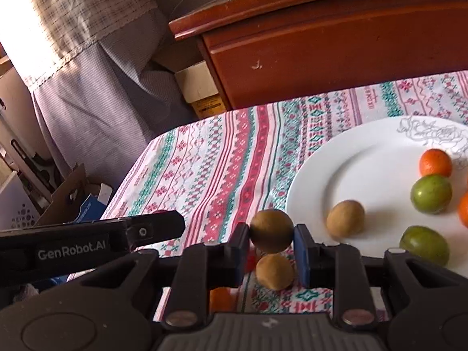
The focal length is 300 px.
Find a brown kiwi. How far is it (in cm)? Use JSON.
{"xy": [271, 230], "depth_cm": 14.2}
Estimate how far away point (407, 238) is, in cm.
17.7
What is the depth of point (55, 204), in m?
0.501
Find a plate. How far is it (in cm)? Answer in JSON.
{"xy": [354, 163], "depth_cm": 27.9}
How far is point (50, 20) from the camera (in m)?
0.416
